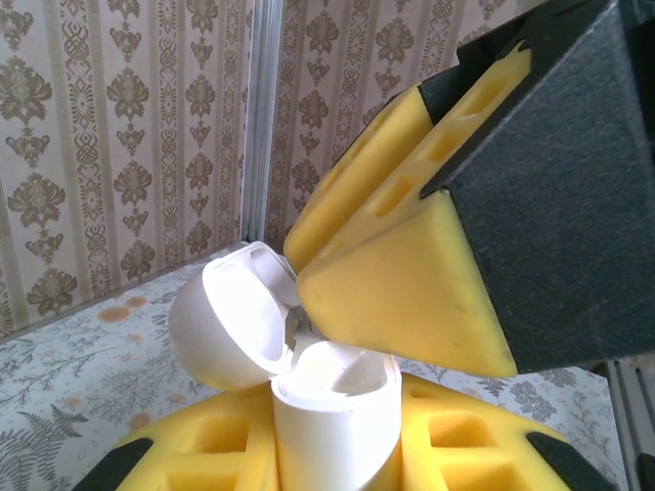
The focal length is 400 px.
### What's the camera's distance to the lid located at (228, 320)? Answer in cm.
5.7 centimeters, roughly.

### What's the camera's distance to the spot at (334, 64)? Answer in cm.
73.2 centimeters, roughly.

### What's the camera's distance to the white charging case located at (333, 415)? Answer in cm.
5.5 centimeters, roughly.

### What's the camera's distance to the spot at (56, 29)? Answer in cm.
47.8 centimeters, roughly.

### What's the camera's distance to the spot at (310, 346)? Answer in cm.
7.4 centimeters, roughly.

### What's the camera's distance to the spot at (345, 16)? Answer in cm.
69.7 centimeters, roughly.

